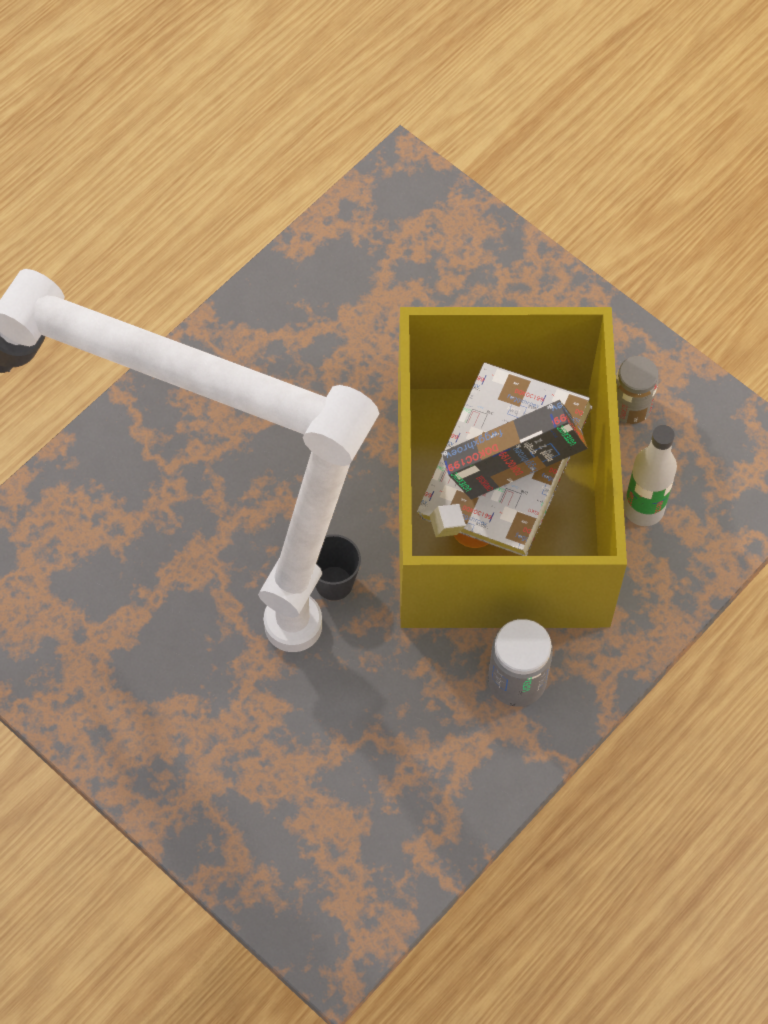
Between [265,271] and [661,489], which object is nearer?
[661,489]

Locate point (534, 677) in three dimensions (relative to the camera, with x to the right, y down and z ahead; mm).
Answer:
(205, 225, 2977)

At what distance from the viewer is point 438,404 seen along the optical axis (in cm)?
328.0

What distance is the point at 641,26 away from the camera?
4.742 metres

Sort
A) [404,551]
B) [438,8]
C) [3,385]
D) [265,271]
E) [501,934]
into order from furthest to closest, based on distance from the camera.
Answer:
[438,8], [3,385], [501,934], [265,271], [404,551]

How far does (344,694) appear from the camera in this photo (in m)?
3.082

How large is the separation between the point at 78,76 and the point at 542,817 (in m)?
1.891

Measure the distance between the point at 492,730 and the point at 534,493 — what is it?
0.337 metres

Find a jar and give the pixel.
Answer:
(636,389)

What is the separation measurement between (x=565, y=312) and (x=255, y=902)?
92.8 cm

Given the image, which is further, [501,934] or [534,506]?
[501,934]

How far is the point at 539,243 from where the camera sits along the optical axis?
134.21 inches

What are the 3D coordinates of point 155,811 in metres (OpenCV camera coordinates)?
(-0.313, 0.411, 3.005)

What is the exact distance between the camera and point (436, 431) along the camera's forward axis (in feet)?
10.698

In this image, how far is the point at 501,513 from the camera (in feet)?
9.945

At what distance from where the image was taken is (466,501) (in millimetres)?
3049

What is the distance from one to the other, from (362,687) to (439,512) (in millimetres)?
281

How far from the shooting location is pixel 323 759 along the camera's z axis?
119.67 inches
